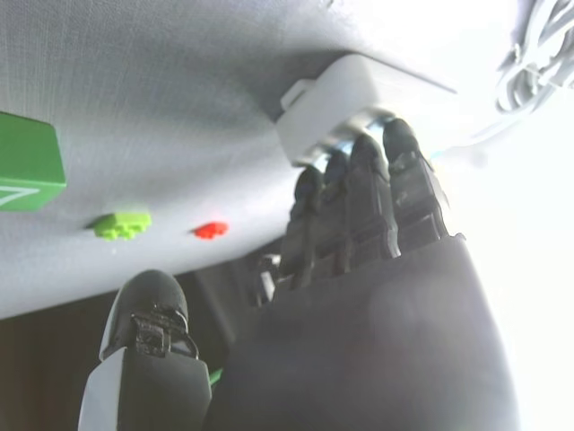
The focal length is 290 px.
> Which is more close to camera, pixel (318,98) or pixel (13,68)? Tell me briefly.
That's pixel (13,68).
> Find out if pixel (83,55) is farther than 2 inches from the camera
Yep.
> What's nearer the camera in this picture, pixel (106,256) or pixel (252,117)? Tell me briefly.
Pixel (252,117) sits closer.
> Quick one: depth of pixel (76,136)? Tell me briefly.
Estimated at 5.3 inches.
> the depth at pixel (167,56)? Tell me briefly.
I'd estimate 4.4 inches.
